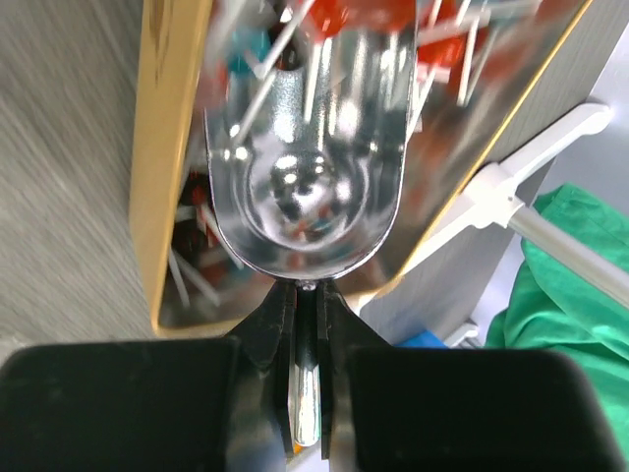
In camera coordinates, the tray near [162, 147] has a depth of 10.0 cm.
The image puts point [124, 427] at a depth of 3.0 cm.
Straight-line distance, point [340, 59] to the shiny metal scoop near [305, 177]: 4.1 cm.
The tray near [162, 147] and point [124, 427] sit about 8.4 cm from each other.
